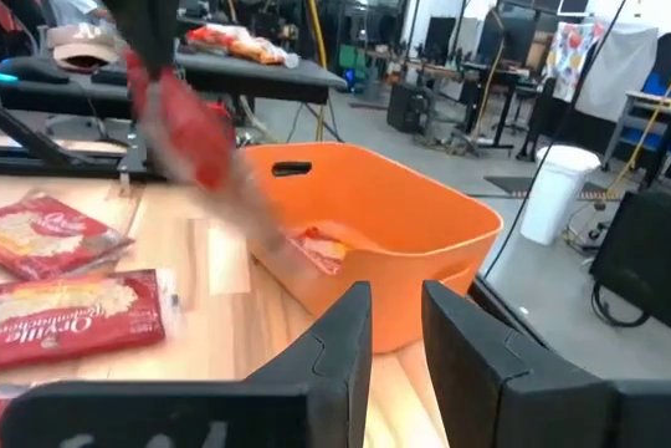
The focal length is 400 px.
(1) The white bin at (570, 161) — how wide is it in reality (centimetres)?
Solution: 25.0
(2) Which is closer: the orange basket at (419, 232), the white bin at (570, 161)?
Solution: orange basket
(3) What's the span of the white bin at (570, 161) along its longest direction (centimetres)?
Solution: 66.3
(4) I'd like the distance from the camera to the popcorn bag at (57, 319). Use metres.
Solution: 0.335
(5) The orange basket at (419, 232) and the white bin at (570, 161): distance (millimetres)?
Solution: 2347
